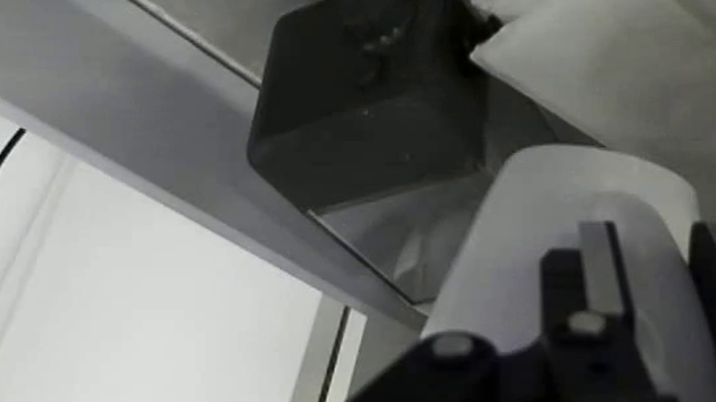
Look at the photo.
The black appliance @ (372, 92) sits 33.2 centimeters from the camera.
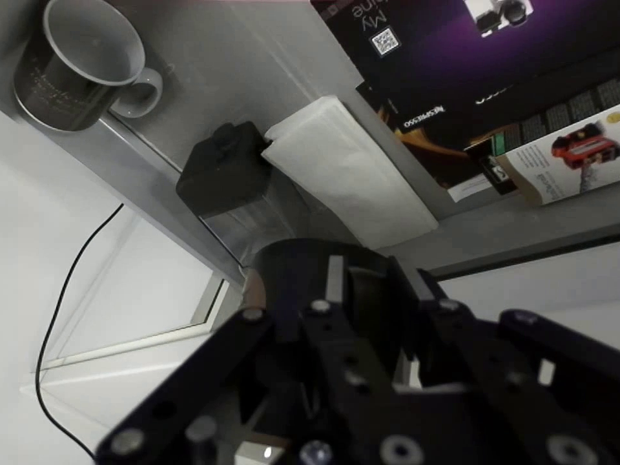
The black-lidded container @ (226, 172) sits 42.9 centimeters from the camera.
